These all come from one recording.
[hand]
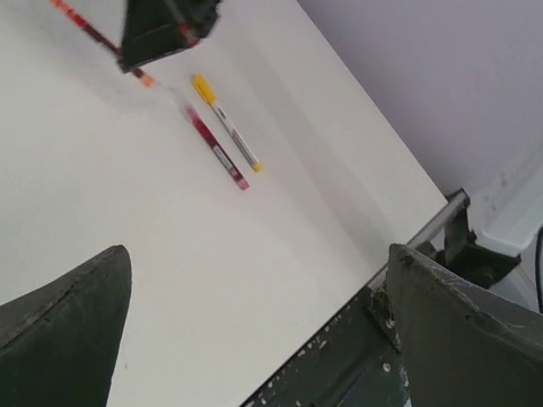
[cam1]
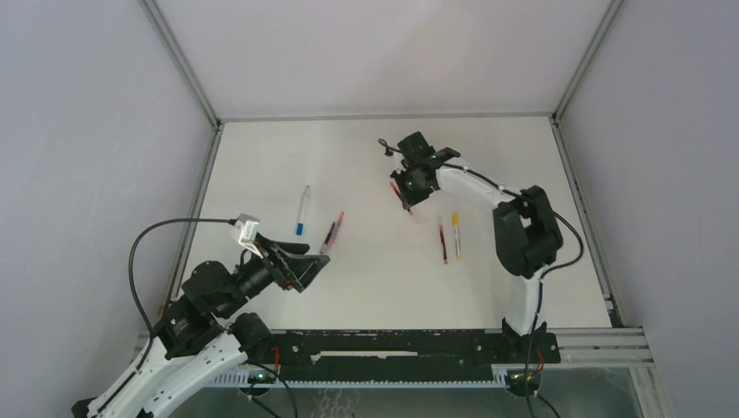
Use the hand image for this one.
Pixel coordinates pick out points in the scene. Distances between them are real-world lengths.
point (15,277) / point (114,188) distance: 0.123 m
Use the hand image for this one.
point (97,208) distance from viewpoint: 0.428 m
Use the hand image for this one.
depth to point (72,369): 0.103 m
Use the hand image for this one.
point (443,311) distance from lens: 0.103 m
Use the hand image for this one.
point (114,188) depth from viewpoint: 0.449 m
